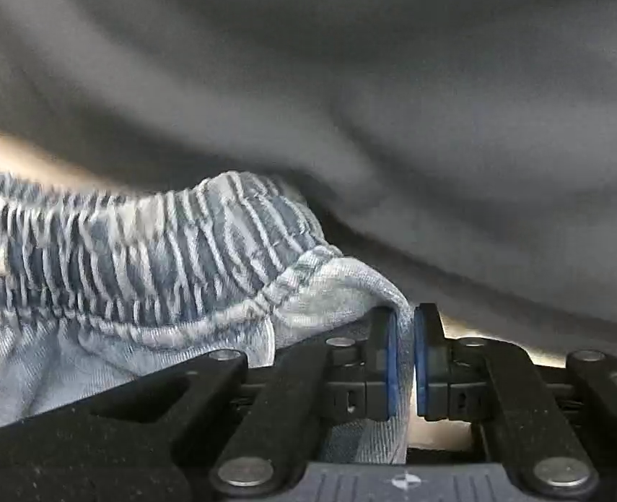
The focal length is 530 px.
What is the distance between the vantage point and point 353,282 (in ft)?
0.475

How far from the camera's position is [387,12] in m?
0.112

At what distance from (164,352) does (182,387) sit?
0.254 feet

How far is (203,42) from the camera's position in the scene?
146mm

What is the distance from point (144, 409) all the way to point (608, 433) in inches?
2.80

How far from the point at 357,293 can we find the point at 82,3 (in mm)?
126

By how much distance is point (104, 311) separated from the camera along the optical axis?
16.4 cm

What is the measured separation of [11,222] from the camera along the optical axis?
0.541 feet

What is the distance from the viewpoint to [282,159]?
15.6 cm

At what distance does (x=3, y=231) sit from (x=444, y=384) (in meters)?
0.151

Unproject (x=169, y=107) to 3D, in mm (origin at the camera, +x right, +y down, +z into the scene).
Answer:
(-45, -44, 164)

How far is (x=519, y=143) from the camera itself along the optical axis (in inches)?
4.61

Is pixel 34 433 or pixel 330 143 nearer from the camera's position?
pixel 34 433

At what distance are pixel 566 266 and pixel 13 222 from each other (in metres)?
0.175

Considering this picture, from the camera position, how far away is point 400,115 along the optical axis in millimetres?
127

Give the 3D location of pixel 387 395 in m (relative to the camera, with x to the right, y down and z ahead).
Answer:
(0.014, 0.028, 0.101)

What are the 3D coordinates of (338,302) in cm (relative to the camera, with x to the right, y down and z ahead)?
(0.8, 1.4, 14.7)

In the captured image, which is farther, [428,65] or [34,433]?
[428,65]

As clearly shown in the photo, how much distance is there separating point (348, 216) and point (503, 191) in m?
0.048

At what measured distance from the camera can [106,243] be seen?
0.524 ft

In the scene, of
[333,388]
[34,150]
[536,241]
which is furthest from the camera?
[34,150]

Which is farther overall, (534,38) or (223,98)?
(223,98)

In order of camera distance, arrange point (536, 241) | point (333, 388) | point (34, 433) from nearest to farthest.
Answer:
point (34, 433) → point (333, 388) → point (536, 241)
